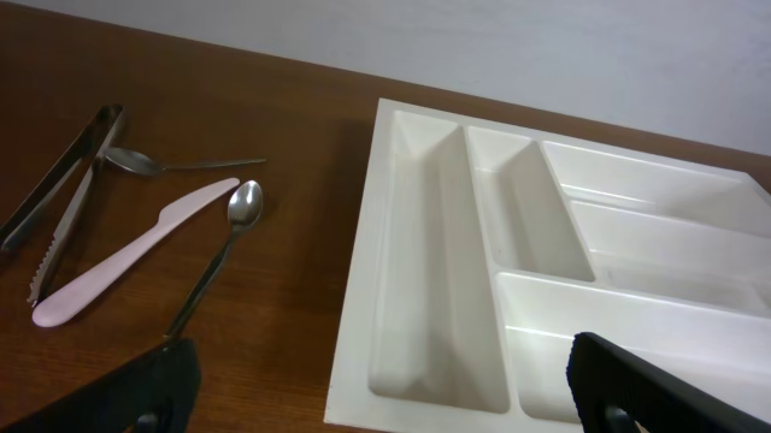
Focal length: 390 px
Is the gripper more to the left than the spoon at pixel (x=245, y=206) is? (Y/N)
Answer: N
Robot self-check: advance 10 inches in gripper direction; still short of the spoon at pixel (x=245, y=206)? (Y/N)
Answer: N
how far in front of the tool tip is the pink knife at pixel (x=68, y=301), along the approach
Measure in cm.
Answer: about 11.4 centimeters
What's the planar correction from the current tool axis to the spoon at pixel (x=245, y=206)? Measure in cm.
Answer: left by 11.1 centimeters / down by 5.5 centimeters
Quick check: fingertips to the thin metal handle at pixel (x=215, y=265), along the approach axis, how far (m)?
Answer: about 0.164 meters
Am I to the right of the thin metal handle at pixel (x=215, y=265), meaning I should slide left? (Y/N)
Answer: Y
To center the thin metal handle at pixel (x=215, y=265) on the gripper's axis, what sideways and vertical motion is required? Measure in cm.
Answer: left by 12.2 centimeters / down by 8.1 centimeters
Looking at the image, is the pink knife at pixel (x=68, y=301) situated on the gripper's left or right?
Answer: left
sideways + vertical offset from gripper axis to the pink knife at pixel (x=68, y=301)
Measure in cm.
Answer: left by 19.0 centimeters / down by 7.5 centimeters
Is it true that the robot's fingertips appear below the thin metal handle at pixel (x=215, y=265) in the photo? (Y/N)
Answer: Y
